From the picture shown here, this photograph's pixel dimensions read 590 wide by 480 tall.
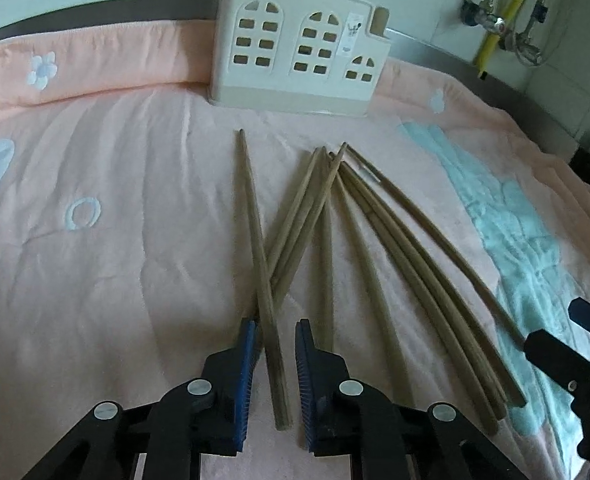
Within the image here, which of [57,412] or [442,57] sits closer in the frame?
[57,412]

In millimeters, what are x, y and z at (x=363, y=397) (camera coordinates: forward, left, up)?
(69, -18, -40)

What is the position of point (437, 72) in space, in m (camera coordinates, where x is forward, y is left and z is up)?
(0.396, -0.229, 0.265)

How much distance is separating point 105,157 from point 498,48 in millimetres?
645

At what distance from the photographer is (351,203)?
0.737 ft

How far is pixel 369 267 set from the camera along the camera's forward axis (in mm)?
181

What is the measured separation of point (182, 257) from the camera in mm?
159

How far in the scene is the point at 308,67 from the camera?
0.282 m

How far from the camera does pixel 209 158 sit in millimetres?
225

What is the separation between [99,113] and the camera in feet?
0.790

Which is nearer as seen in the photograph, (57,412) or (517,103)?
(57,412)

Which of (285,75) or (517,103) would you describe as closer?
(285,75)

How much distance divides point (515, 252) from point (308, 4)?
0.305 meters

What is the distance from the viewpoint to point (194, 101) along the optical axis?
0.941 feet

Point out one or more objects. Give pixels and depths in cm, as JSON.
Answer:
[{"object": "white utensil holder", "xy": [297, 59], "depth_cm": 27.2}, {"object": "pink towel", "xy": [73, 278], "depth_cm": 13.1}]

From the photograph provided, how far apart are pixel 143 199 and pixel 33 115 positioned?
22.5 cm

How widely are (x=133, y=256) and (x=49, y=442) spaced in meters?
0.109

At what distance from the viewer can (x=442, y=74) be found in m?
0.401
